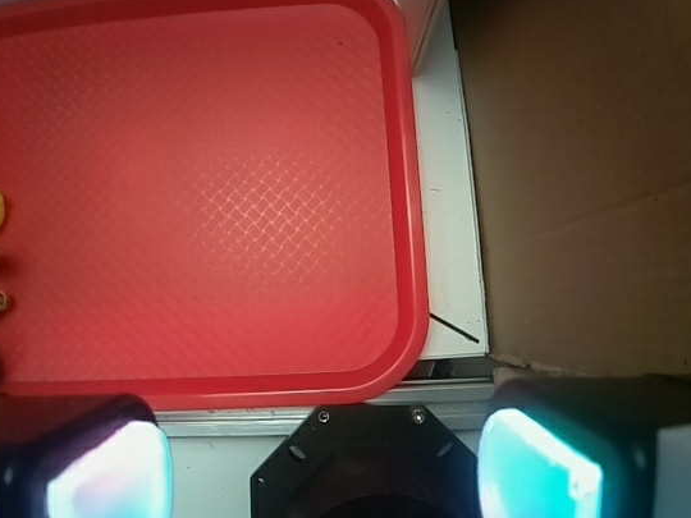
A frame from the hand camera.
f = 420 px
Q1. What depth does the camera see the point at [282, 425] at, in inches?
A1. 11.1

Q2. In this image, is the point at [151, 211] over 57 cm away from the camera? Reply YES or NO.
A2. NO

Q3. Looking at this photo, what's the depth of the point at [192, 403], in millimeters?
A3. 271

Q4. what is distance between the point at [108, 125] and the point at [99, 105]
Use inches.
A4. 0.7

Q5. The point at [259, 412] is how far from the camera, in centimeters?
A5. 28.2

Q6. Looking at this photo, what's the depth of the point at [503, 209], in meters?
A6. 0.271

